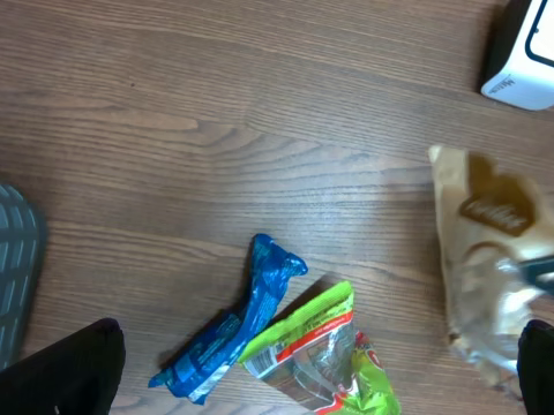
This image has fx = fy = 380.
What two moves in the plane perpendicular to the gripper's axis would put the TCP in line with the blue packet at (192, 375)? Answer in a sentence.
To center the blue packet at (192, 375) on the tool axis, the gripper moves 4 inches left and 9 inches down.
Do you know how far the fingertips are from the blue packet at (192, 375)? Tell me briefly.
12 inches away.
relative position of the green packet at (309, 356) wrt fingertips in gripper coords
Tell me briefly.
Estimate: 0 inches left, 8 inches down and 7 inches forward.
